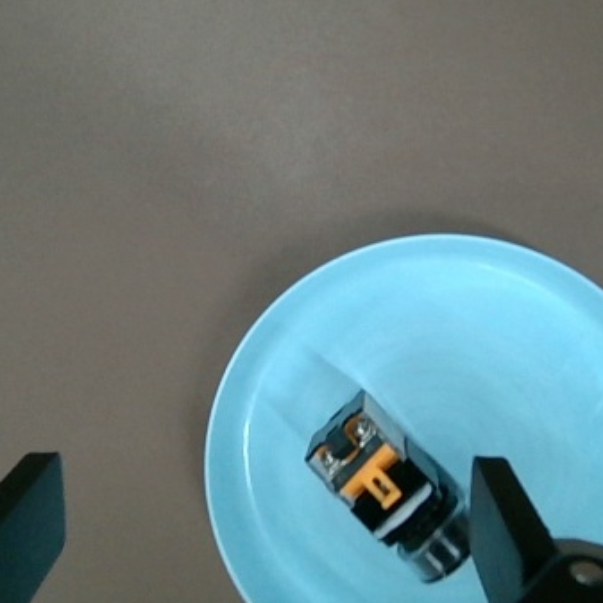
How far left/right must the TCP travel to sit in line with the plate at pixel column 537, row 349?
A: right by 10.1 cm
B: left by 10.1 cm
=> A
does the tool need to go right to center on the switch at pixel column 387, row 492
A: Yes
B: No
=> A
How deep is the plate at pixel column 537, row 349 relative to the fingertips, in the gripper's pointing direction?
A: 18.7 cm
B: 11.2 cm
=> B
Along the gripper frame's vertical axis, how far is the plate at pixel column 537, row 349 from where the gripper points?
=> up by 0.5 cm
